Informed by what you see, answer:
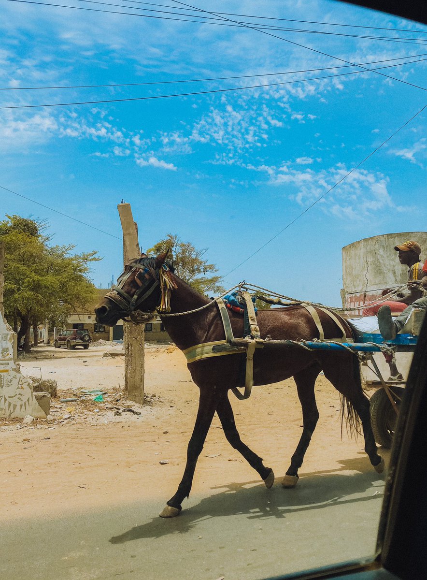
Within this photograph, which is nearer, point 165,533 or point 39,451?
point 165,533

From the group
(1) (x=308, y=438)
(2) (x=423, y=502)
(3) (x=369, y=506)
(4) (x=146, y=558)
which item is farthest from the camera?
(1) (x=308, y=438)

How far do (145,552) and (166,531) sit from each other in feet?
1.45

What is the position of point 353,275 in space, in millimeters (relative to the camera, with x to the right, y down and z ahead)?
(4043, -426, 13211)

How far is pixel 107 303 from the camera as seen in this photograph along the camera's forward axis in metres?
4.34

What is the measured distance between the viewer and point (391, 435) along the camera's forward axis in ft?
19.5

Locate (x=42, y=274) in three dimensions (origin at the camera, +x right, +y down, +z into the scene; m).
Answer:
(-10.48, -0.96, 27.97)

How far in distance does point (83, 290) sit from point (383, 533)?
29470 millimetres

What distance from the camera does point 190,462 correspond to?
424 cm

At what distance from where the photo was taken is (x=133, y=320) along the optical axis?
4520 millimetres

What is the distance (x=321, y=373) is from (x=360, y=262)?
3.97m

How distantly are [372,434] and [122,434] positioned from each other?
466cm

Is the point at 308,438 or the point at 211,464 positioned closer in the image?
the point at 308,438

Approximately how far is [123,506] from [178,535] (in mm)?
954

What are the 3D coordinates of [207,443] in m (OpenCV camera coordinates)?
(-0.10, 2.48, 7.38)

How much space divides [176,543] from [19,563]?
3.73 ft

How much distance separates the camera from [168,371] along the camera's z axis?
54.2 feet

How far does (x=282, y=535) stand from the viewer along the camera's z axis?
3600 mm

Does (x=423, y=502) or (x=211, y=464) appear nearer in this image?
(x=423, y=502)

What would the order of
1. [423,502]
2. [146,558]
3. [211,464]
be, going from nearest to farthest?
[423,502]
[146,558]
[211,464]

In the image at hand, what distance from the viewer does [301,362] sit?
487 cm

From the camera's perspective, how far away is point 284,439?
24.8ft

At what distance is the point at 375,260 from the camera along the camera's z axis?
12469 millimetres
